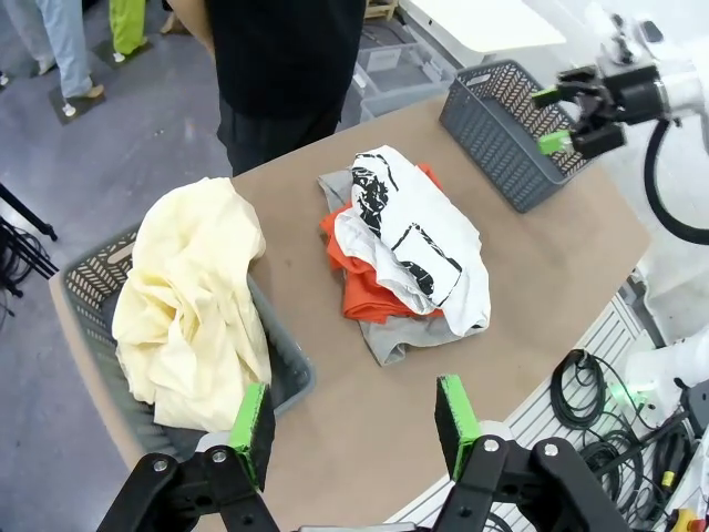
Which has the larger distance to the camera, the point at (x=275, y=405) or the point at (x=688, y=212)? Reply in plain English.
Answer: The point at (x=688, y=212) is further away.
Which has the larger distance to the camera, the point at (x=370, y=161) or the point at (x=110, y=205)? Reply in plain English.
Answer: The point at (x=110, y=205) is further away.
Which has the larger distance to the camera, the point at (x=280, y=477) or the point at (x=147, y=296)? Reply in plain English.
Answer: The point at (x=280, y=477) is further away.
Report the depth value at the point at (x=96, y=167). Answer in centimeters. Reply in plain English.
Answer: Its depth is about 156 centimeters.
